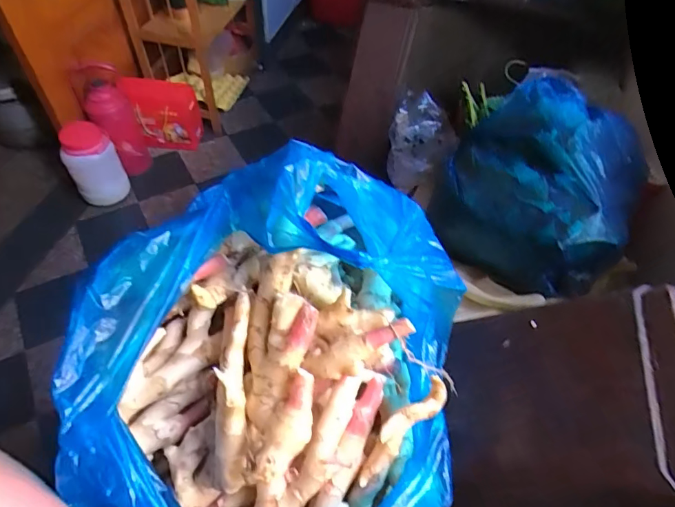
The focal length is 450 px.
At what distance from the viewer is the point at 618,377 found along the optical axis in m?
0.331

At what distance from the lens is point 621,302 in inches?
14.35

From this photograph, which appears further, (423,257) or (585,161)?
(585,161)

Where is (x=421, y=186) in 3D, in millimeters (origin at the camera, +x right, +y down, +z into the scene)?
(236, -188, 1266)

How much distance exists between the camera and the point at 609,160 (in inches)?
27.39

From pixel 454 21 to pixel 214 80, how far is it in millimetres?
1309

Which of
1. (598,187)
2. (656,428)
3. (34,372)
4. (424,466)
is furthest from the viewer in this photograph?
(34,372)

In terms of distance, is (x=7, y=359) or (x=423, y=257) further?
(x=7, y=359)

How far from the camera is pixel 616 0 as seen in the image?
1.242m

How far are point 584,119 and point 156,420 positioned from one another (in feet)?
2.333

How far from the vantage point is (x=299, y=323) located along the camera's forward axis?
1.144ft

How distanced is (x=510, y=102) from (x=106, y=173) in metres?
1.479

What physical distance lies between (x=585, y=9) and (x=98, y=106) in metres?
1.674

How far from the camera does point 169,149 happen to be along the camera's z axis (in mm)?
2130

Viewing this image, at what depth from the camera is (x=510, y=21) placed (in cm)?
130.4

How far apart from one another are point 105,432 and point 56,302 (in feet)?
4.821

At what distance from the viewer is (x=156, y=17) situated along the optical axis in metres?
2.147

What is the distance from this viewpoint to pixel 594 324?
368 millimetres

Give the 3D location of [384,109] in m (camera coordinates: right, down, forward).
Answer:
(0.158, -0.484, 1.519)

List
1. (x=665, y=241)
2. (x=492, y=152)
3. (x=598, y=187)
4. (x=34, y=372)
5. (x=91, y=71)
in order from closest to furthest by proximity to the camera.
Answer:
(x=598, y=187) → (x=492, y=152) → (x=665, y=241) → (x=34, y=372) → (x=91, y=71)

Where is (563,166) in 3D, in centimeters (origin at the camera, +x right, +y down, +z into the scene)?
(33.9, -13.1, 68.0)

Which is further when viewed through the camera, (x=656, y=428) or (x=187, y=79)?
(x=187, y=79)

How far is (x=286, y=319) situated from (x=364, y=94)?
1.263 m
